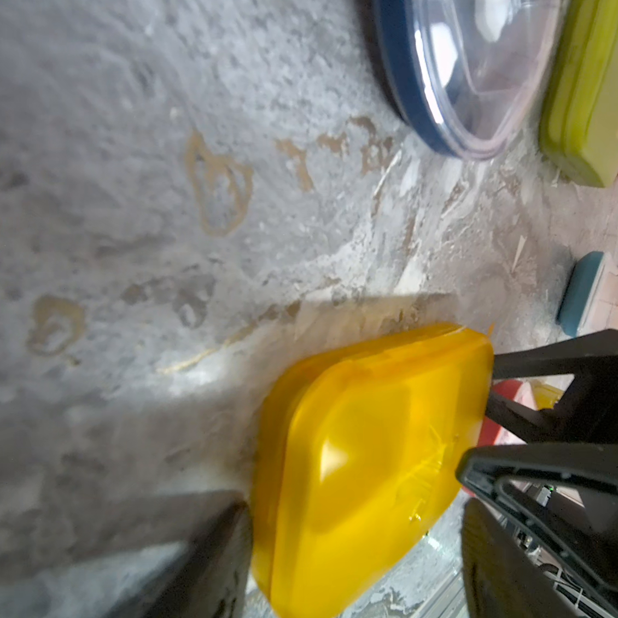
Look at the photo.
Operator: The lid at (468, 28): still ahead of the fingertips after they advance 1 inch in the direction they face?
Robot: yes
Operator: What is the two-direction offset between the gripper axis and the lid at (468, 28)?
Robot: It's 0.028 meters to the right and 0.105 meters up in the gripper's frame.
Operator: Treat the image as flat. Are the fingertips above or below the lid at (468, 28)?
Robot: The fingertips appear below the lid at (468, 28) in the image.
